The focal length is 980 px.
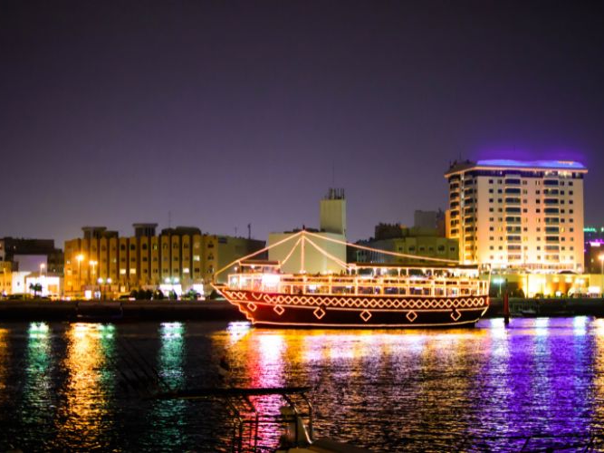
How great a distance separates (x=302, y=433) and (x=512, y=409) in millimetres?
20535

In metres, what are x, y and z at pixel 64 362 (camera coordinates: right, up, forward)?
(-14.08, -8.09, 58.06)

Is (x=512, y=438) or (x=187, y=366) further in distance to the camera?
(x=187, y=366)

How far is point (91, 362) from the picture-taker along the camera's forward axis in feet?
190

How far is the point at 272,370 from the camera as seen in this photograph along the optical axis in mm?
53291

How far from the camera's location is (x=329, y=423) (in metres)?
34.1

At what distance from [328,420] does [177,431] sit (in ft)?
18.0

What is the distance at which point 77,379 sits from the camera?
1924 inches

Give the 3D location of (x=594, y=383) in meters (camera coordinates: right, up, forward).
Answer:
(14.06, -7.56, 47.52)

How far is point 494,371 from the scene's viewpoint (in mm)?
52829

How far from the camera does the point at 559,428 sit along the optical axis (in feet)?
111

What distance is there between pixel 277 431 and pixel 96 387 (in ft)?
52.5

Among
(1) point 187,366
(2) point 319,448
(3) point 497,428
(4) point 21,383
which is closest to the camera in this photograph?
(2) point 319,448

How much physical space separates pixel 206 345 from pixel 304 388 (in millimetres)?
50492

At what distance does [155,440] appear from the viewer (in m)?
31.0

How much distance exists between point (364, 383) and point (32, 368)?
66.1 ft

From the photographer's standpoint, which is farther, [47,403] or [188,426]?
[47,403]

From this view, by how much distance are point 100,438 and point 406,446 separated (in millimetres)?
9722

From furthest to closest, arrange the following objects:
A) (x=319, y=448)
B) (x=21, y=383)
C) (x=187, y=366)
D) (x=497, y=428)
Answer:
(x=187, y=366), (x=21, y=383), (x=497, y=428), (x=319, y=448)

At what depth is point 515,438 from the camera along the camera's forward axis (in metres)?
29.6

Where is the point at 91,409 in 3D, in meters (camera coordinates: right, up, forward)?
(-8.14, -7.07, 37.92)

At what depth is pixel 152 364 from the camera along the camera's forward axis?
5741cm

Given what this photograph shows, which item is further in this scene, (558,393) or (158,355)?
(158,355)
